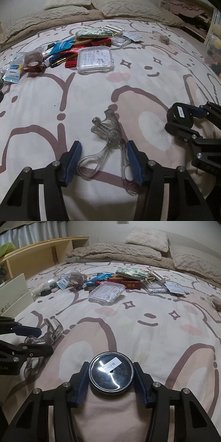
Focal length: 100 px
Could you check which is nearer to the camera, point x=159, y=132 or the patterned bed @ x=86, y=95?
point x=159, y=132
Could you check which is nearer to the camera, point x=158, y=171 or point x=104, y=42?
point x=158, y=171
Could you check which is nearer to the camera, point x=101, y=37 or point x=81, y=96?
point x=81, y=96
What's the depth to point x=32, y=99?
about 0.157 m
